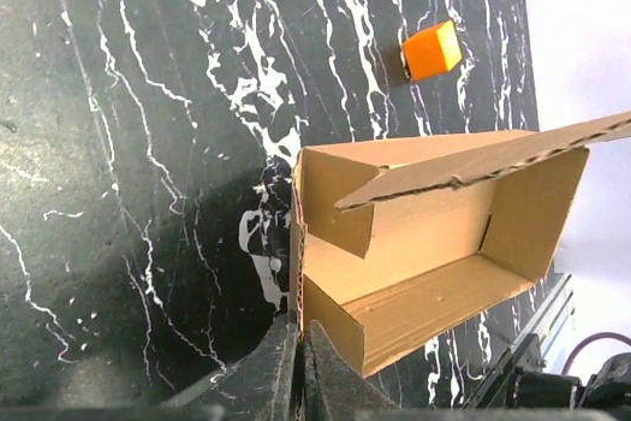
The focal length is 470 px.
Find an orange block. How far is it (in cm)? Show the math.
Pixel: (432, 51)
Edge pixels: (406, 58), (459, 43)
Apparent span = √((459 − 406)² + (58 − 43)²) = 55 px
Real span ≈ 4.0 cm
Distance from the camera = focal length × real span ÷ apparent span = 470 × 4.0 ÷ 55 = 34.2 cm
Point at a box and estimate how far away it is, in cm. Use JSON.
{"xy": [424, 231], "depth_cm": 27.3}
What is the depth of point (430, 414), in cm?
3.3
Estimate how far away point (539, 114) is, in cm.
61.0
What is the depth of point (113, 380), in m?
0.173
